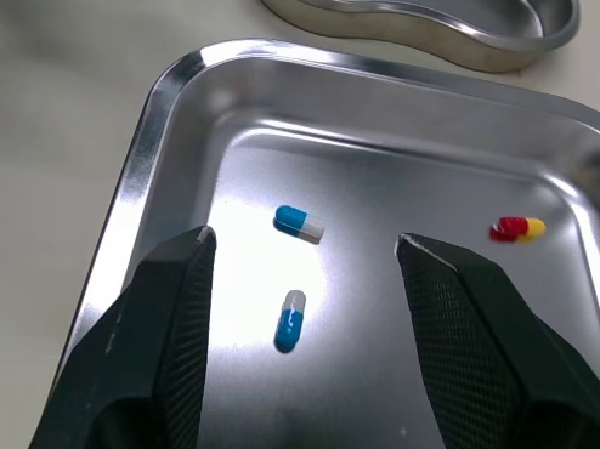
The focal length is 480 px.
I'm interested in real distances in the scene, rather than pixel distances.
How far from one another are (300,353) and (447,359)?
0.285ft

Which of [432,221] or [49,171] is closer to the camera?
[49,171]

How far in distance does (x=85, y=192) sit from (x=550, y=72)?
0.782ft

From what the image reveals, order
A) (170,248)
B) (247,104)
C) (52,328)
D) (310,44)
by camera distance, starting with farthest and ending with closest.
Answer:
(310,44), (247,104), (52,328), (170,248)

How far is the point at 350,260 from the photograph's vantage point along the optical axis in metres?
0.182

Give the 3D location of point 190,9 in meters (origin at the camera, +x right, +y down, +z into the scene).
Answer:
(-0.055, -0.107, 0.227)

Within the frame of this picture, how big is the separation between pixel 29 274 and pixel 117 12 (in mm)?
135

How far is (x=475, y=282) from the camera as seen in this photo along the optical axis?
0.245ft

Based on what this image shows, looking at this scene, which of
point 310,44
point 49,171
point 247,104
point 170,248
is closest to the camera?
point 170,248

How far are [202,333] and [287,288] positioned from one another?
91mm

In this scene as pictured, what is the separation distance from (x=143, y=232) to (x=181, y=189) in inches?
1.15

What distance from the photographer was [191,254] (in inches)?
3.20

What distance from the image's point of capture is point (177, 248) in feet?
0.285

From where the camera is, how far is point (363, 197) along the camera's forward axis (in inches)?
7.74

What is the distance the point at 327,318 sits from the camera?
16.8cm

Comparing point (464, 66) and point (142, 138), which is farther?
point (464, 66)

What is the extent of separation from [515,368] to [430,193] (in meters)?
0.149

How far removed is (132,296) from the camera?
6.9 cm

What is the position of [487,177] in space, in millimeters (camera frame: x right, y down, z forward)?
(83, -21, 214)

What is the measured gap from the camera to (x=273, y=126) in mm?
202

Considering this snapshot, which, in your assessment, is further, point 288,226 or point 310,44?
point 310,44

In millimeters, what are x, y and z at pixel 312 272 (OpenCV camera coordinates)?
(4, 18, 176)

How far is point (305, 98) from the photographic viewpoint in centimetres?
19.8
